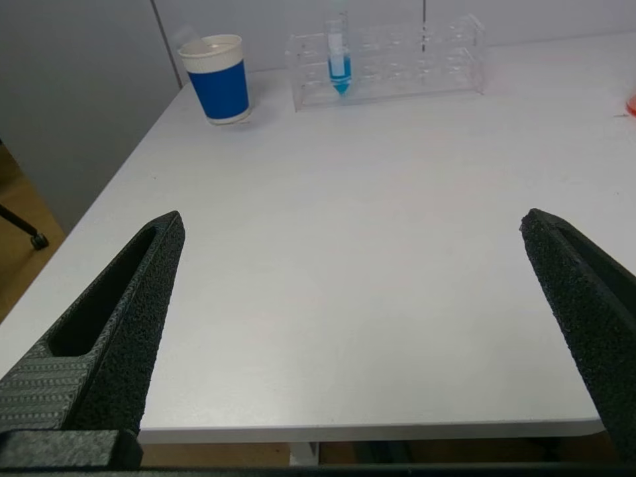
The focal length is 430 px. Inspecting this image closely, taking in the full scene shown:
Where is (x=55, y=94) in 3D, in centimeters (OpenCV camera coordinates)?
(-50.3, -27.7, 81.8)

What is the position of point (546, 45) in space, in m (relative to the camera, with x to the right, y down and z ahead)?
(0.352, -0.297, 0.646)

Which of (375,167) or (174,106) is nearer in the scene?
(375,167)

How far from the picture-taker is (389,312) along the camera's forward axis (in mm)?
295

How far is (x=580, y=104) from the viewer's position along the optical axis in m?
0.485

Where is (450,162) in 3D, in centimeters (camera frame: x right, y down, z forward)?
(13.4, -7.6, 42.8)

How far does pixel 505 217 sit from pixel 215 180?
0.959ft

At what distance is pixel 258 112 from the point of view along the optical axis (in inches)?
23.21

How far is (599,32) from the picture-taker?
648 mm

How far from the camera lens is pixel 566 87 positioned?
1.718ft

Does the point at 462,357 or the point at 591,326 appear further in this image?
the point at 462,357

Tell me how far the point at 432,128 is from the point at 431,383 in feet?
1.062

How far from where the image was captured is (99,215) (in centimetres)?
44.3

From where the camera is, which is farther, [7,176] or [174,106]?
[7,176]

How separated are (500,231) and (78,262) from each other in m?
0.368

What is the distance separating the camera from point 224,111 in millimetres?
558

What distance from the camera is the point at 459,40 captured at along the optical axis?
0.636m

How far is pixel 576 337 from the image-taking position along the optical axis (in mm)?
96

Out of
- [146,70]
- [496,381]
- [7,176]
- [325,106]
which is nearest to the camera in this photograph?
[496,381]

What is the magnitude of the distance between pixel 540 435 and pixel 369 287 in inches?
5.48

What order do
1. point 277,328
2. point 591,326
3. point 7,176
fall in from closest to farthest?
point 591,326 → point 277,328 → point 7,176

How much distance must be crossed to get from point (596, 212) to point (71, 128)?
0.925 meters

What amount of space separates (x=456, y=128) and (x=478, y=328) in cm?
28.0
